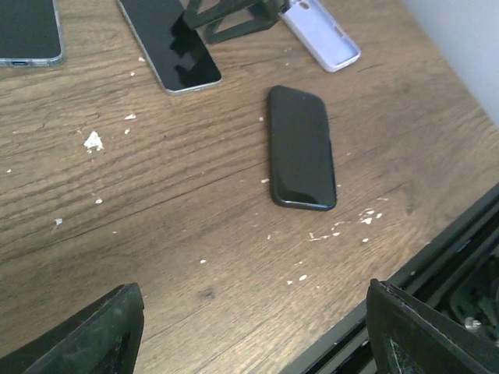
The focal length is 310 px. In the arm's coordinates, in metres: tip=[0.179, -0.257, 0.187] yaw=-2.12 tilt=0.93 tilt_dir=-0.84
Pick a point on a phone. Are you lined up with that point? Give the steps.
Phone: at (302, 169)
Going straight down, the gripper lands at: (176, 320)
Error right in the image: about 0.118 m
Error up in the image: about 0.153 m
Image right, in the arm's axes = (cos(yaw), sin(yaw)) = (cos(-2.12), sin(-2.12)) = (-0.522, -0.853)
Image up, in the arm's axes = (-sin(yaw), cos(yaw)) = (0.853, -0.522)
Move = error right * image right + error up * image up = 0.118 * (-0.522, -0.853) + 0.153 * (0.853, -0.522) = (0.069, -0.181) m
Target = tip + move = (0.179, -0.257) + (0.069, -0.181) = (0.248, -0.438) m
Distance to move = sqrt(0.069^2 + (-0.181)^2) = 0.194 m
Lined up (within 0.02 m)? 0.194 >= 0.02, so no
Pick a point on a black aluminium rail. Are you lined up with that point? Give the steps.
Black aluminium rail: at (345, 342)
Going straight down, the gripper lands at: (176, 320)
Error right in the image: about 0.160 m
Error up in the image: about -0.018 m
Image right, in the arm's axes = (cos(yaw), sin(yaw)) = (cos(-2.12), sin(-2.12)) = (-0.522, -0.853)
Image up, in the arm's axes = (-sin(yaw), cos(yaw)) = (0.853, -0.522)
Move = error right * image right + error up * image up = 0.160 * (-0.522, -0.853) + (-0.018) * (0.853, -0.522) = (-0.099, -0.127) m
Target = tip + move = (0.179, -0.257) + (-0.099, -0.127) = (0.080, -0.384) m
Distance to move = sqrt((-0.099)^2 + (-0.127)^2) = 0.161 m
Lined up (within 0.02 m)? 0.161 >= 0.02, so no
